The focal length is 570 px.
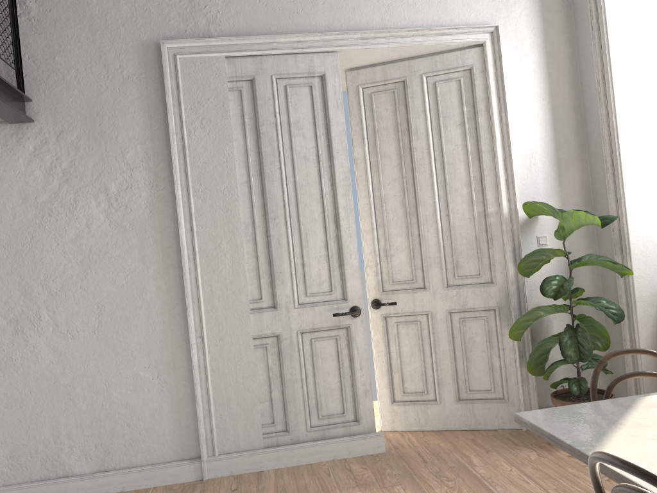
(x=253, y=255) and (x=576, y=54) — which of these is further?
(x=576, y=54)

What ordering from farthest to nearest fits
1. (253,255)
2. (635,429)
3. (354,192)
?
1. (354,192)
2. (253,255)
3. (635,429)

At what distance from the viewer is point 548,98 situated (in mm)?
4191

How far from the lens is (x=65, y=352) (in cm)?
370

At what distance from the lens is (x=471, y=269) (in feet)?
13.8

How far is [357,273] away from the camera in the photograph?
13.1ft

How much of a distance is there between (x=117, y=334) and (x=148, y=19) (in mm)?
2106

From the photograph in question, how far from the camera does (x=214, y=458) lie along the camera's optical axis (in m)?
3.79

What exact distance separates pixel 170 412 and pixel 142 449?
0.98ft

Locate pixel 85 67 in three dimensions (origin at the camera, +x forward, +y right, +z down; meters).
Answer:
(3.75, -1.61, -1.21)

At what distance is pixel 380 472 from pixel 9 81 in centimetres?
346

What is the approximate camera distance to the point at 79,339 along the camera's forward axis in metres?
3.71

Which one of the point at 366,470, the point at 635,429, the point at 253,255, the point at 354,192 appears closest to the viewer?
the point at 635,429

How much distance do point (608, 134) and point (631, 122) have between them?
152 mm

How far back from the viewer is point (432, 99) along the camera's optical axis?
426cm

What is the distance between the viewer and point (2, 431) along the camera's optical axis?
3.64m

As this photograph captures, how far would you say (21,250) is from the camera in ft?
12.1

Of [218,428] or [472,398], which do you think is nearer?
[218,428]

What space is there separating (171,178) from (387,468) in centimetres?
237

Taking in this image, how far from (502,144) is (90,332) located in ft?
10.3

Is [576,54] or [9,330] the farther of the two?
[576,54]

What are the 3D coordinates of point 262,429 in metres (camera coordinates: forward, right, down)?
(3.90, -0.45, 1.22)

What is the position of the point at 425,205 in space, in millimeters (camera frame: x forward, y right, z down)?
(4273, 730, -343)
